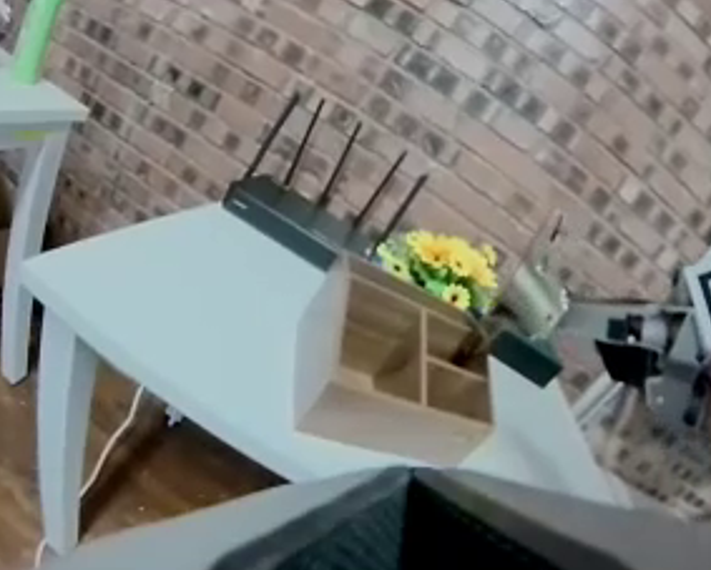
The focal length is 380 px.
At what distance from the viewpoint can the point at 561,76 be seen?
648 millimetres

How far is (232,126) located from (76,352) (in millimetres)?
619

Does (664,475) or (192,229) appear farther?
(664,475)

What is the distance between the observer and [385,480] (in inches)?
3.95

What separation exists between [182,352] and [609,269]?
851 mm

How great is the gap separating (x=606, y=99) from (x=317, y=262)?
0.676m

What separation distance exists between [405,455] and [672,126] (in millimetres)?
856

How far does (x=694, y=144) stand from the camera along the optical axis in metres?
0.621

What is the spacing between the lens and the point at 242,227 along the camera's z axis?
58.6 centimetres

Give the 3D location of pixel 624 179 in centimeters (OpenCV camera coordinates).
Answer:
(57.4, -22.9, 68.4)

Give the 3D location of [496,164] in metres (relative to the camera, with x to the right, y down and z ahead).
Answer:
(0.290, -0.253, 0.734)

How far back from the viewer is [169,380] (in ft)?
0.965

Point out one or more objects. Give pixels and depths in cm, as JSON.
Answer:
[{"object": "container", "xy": [390, 375], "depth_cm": 40.5}]

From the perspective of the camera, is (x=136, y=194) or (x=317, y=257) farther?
(x=136, y=194)

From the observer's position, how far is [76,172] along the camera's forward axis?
92.1 cm

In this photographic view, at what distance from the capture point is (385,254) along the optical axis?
0.576 meters

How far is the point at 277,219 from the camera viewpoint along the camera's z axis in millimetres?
591

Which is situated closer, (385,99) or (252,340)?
(252,340)
